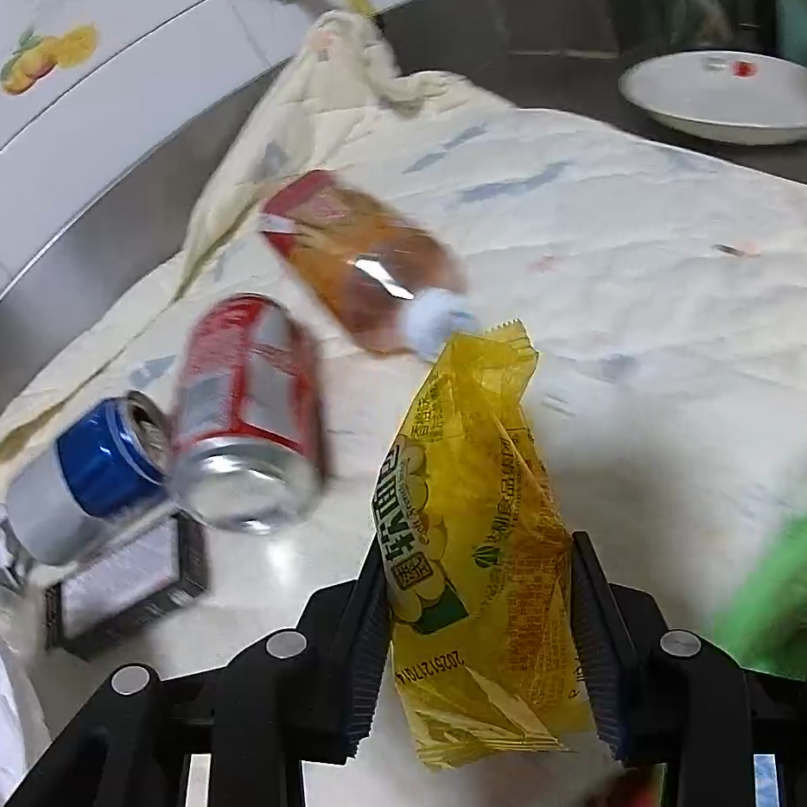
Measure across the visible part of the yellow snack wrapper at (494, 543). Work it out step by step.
True span: about 3.9 cm
Edge pixels: (382, 559), (568, 533)
Apparent span = sqrt((568 - 382)^2 + (559 - 533)^2) = 188 px
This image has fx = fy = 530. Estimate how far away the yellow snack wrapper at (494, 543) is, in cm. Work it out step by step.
Distance from the camera = focal length * true span / apparent span = 530 * 3.9 / 188 = 11.0 cm
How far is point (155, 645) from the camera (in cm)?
20.8
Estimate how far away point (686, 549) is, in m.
0.174
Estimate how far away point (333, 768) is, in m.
0.159
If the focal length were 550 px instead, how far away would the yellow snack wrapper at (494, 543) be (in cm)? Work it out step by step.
Distance from the camera = focal length * true span / apparent span = 550 * 3.9 / 188 = 11.4 cm
